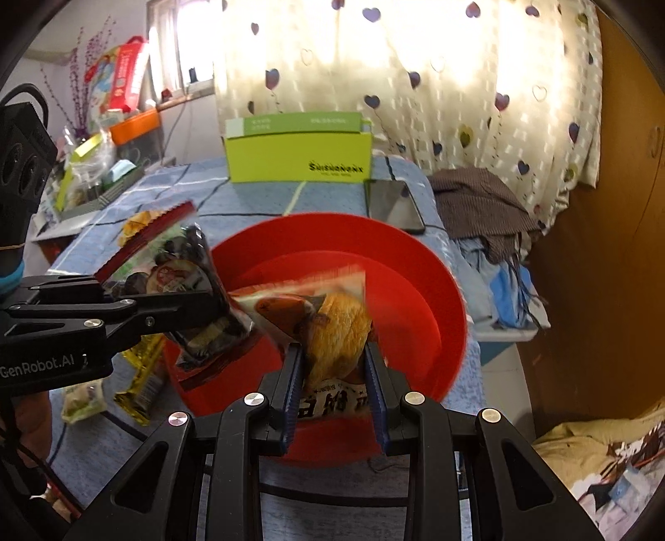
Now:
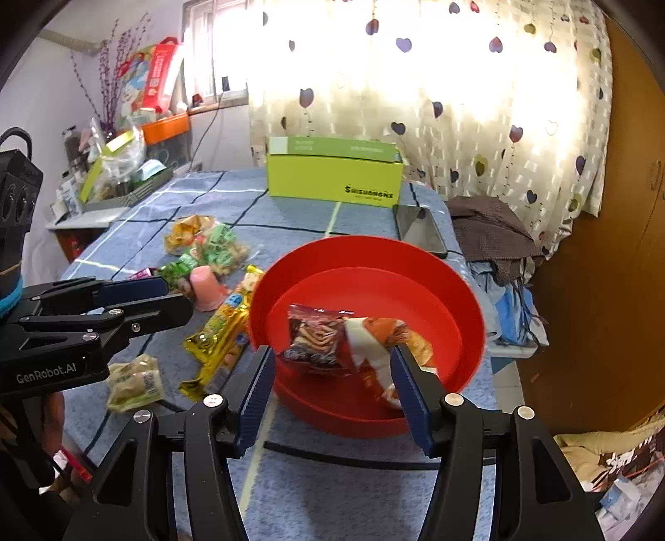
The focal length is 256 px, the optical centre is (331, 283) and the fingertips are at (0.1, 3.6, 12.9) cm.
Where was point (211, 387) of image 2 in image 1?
[142, 398]
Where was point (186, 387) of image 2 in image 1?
[120, 399]
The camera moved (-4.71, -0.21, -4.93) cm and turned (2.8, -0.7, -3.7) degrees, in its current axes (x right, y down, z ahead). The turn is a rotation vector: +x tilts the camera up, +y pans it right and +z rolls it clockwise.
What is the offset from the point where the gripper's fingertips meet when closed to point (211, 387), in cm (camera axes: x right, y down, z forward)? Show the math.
Same point in image 1: (142, 398)
Lens distortion: too large to triangulate
Depth by eye: about 19.2 cm
Right of the camera: about -10.5 cm
Down from the camera: about 9.1 cm
Offset = (right, down, depth) - fingertips = (-10.5, 9.1, 19.2) - (0.1, 3.6, 12.9) = (-10.6, 5.5, 6.3) cm
Between the fingers? no
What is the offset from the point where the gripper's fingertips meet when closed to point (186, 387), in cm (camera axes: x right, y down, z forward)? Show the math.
Same point in image 1: (120, 399)
Lens distortion: too large to triangulate
Depth by eye: about 18.5 cm
Right of the camera: about -12.7 cm
Down from the camera: about 9.2 cm
Offset = (right, down, depth) - fingertips = (-12.7, 9.2, 18.5) - (0.1, 3.6, 12.9) = (-12.8, 5.6, 5.6) cm
Between the fingers? no
